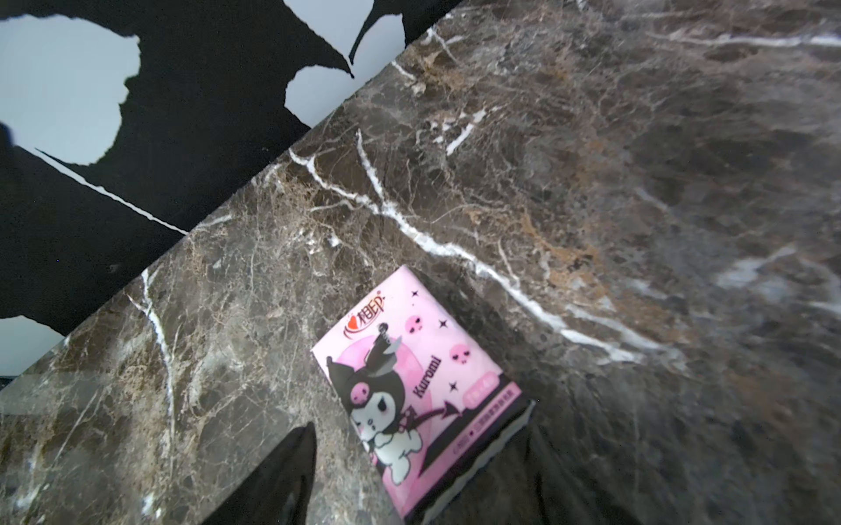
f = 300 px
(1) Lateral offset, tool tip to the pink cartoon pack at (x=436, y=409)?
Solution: 0.6 centimetres to the right
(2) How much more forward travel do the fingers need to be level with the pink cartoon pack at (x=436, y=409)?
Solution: 0.5 centimetres
